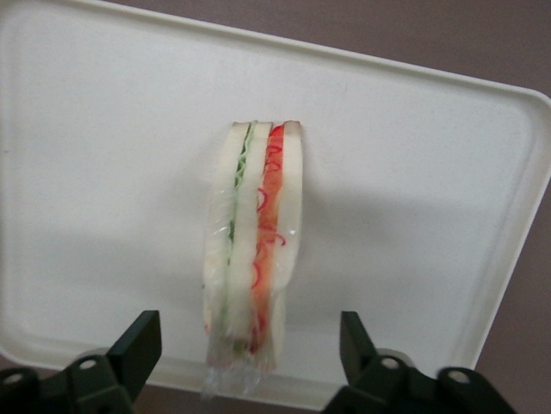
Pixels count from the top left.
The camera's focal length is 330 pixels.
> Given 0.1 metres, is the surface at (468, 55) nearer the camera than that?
No.
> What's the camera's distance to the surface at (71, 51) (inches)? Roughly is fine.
8
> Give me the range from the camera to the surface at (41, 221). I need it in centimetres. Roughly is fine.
24
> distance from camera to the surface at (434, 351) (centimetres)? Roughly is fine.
27
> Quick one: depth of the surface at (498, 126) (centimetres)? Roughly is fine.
23
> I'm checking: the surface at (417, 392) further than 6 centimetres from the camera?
Yes.
